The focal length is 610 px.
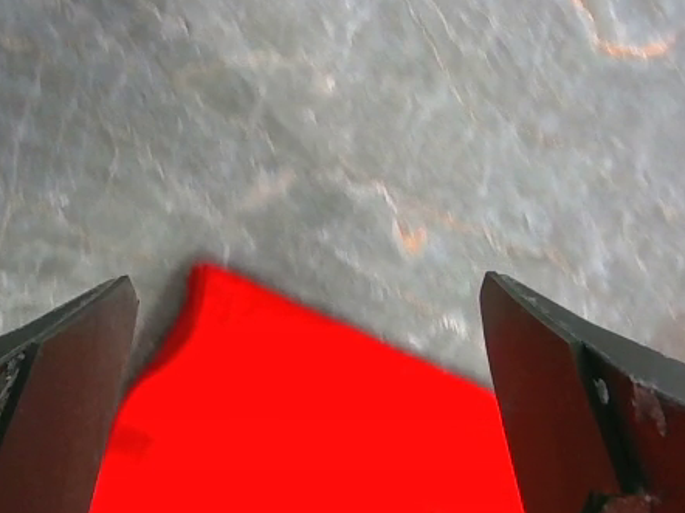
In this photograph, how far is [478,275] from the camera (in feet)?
0.998

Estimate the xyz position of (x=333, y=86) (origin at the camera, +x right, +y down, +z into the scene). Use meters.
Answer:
(-0.003, -0.065, 0.226)

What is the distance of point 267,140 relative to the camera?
0.709 feet

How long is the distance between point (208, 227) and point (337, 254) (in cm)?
5.9

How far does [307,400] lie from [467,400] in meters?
0.103

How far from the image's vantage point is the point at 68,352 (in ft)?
0.353

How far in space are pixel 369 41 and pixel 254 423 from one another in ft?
0.510

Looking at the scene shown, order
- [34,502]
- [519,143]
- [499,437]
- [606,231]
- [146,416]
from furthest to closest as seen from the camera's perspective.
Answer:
[606,231] → [499,437] → [519,143] → [146,416] → [34,502]

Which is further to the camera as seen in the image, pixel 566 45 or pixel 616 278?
pixel 616 278

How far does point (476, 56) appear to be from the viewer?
0.874 ft

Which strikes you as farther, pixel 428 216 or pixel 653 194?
pixel 653 194

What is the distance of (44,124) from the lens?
171 mm

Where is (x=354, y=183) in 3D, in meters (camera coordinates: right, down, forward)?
(0.005, -0.029, 0.244)

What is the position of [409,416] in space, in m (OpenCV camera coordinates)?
(0.031, 0.075, 0.293)

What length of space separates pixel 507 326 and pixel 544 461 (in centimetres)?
2.9

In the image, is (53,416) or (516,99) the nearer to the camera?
(53,416)

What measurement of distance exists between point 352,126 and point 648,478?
0.588ft

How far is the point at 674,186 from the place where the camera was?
0.399m

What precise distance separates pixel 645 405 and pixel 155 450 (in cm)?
18.2

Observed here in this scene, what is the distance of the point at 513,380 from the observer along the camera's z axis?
12.9cm

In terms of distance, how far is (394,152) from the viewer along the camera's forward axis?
25.3 centimetres

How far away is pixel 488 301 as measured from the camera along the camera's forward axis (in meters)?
0.145

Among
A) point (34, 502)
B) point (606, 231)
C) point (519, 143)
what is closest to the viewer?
point (34, 502)
